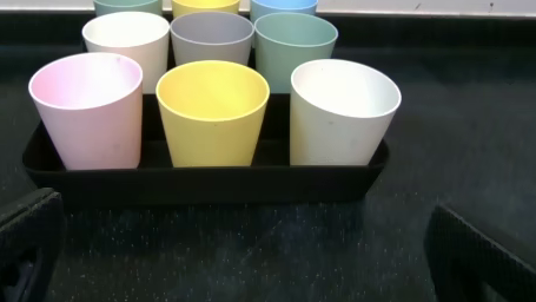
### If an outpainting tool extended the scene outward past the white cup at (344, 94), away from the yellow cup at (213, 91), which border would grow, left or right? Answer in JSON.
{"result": "right"}

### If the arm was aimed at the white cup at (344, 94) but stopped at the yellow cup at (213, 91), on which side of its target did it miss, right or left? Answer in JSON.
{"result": "left"}

